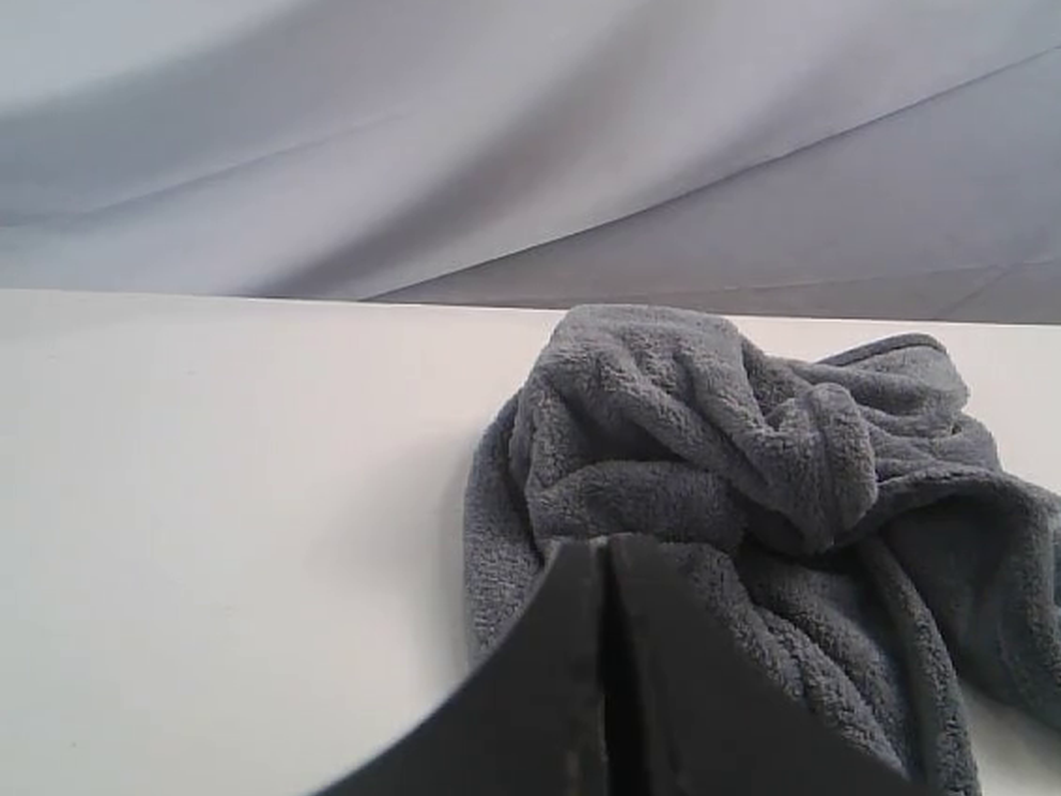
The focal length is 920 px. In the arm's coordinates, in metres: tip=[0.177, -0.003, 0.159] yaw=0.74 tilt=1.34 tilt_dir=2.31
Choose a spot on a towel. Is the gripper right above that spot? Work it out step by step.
Towel: at (787, 479)
Going straight down, the gripper lands: below the picture
Offset right in the picture ~ 0.073 m
Offset up in the picture ~ 0.193 m
Picture right, in the arm's axes = (cos(yaw), sin(yaw)) = (cos(0.74), sin(0.74)) = (0.738, 0.674)
Picture up, in the arm's axes = (-sin(yaw), cos(yaw)) = (-0.674, 0.738)
Move = offset right * picture right + offset up * picture up = 0.073 * (0.738, 0.674) + 0.193 * (-0.674, 0.738) = (-0.076, 0.192) m
Target = tip + move = (0.177, -0.003) + (-0.076, 0.192) = (0.101, 0.189) m
Length of the move = sqrt((-0.076)**2 + 0.192**2) = 0.206 m
Lined up (within 0.02 m)? 0.206 >= 0.02, so no
